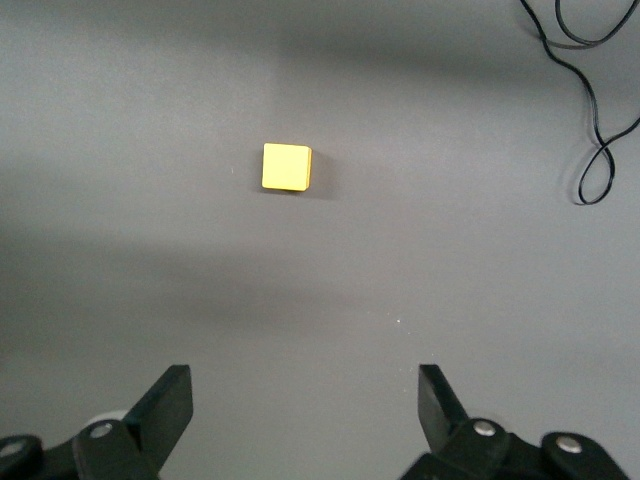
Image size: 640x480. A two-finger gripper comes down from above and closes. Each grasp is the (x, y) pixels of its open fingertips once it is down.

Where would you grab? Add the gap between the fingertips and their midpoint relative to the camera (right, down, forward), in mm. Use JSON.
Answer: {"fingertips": [[259, 165], [318, 168]], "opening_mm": 71, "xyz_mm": [-41, -90, 467]}

